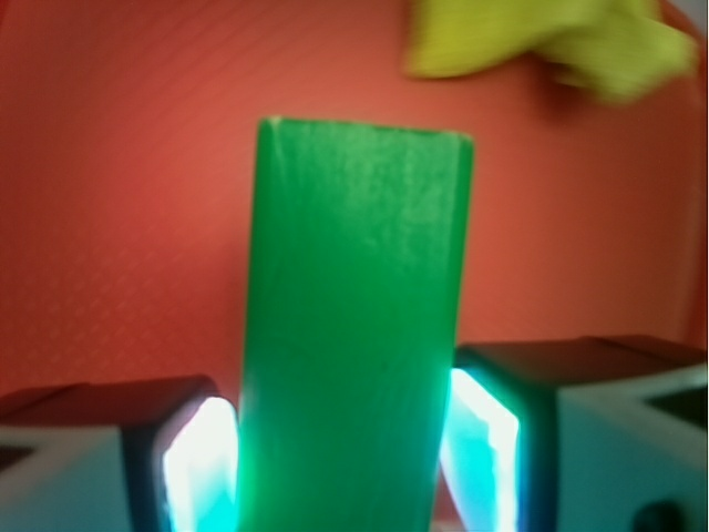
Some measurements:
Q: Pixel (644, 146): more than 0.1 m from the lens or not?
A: Yes.
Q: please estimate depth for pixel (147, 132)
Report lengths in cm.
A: Approximately 14.7 cm.
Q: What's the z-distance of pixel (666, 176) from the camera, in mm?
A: Approximately 182 mm.
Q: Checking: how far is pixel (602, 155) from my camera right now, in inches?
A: Approximately 6.9 in.
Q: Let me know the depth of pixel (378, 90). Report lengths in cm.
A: Approximately 15.7 cm.
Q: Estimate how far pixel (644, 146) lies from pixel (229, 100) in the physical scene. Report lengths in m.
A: Approximately 0.209 m.
